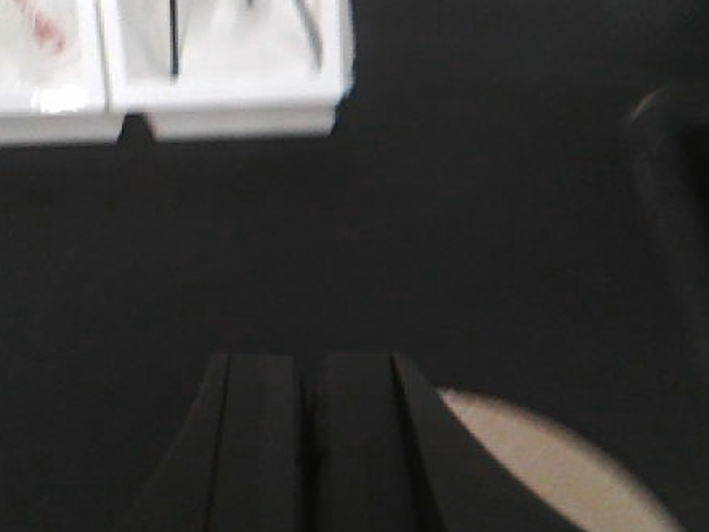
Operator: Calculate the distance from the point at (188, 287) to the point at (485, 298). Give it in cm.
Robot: distance from the point at (188, 287) to the point at (485, 298) is roughly 17.4 centimeters
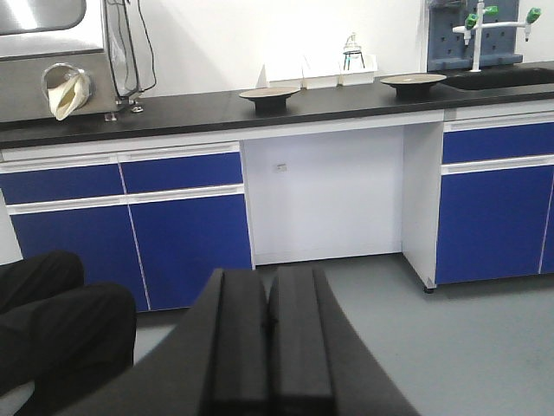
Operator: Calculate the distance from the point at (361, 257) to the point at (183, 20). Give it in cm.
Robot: distance from the point at (361, 257) to the point at (183, 20) is roughly 133.7 centimeters
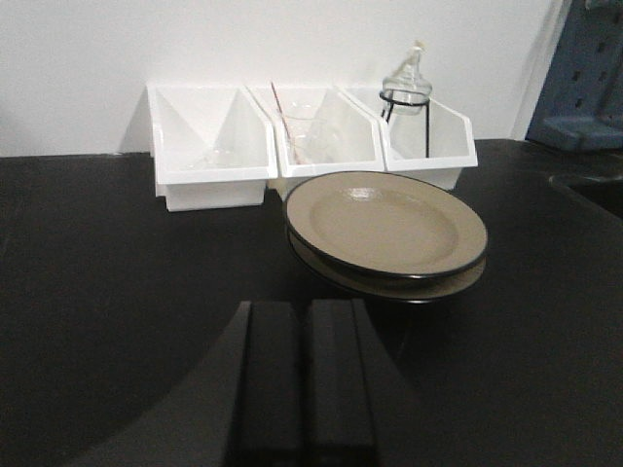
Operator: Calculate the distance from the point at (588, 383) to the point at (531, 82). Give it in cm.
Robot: distance from the point at (588, 383) to the point at (531, 82) is roughly 70.2 centimeters
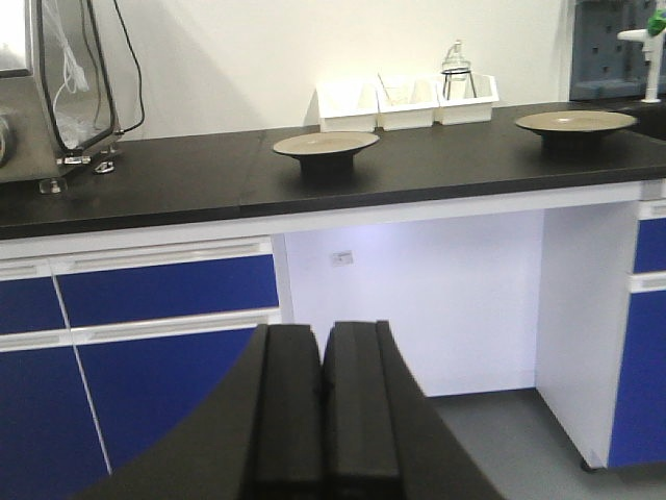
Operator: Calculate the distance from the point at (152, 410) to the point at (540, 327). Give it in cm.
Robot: distance from the point at (152, 410) to the point at (540, 327) is roughly 100.4 centimeters
